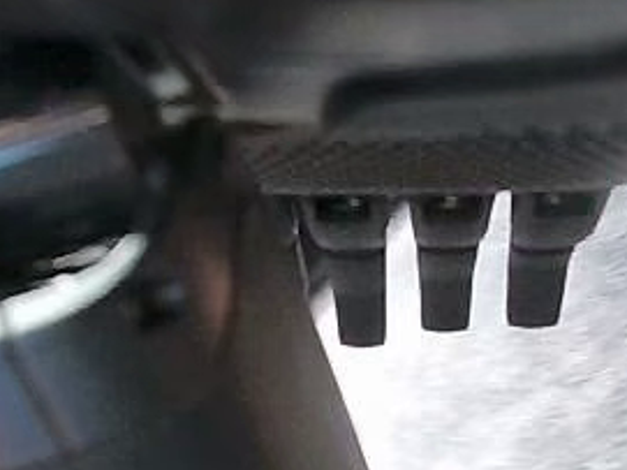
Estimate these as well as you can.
- Could you estimate how far pixel (285, 114) is from the camera? Report lengths in cm. No need to be exact. Spell it out.
- Six centimetres
- Depth of pixel (244, 283) from the viewer? Report lengths in cm. No need to be exact. Spell it out.
- Six centimetres
- depth of pixel (47, 443)
Report lengths in cm. No need to be exact. Spell it out.
- Five centimetres
- What depth does the camera see pixel (33, 202) at? Report lengths in cm. No need to be exact. Spell it out.
- Five centimetres
- In three-dimensional space, how far apart are pixel (63, 325) and pixel (33, 202)? Report lengths in cm. No need to be exact. Spell it out.
- One centimetre
- Estimate how far from the lens pixel (93, 195) is. Report lengths in cm. No need to be exact. Spell it out.
- Five centimetres
- I need the actual distance from pixel (47, 443) to pixel (244, 283), not the on-screen one. Report lengths in cm. No need to be exact. Spell it out.
- Two centimetres
- What distance separates pixel (63, 325) from the camera? Report lengths in cm. No need to be exact. Spell it out.
- Five centimetres
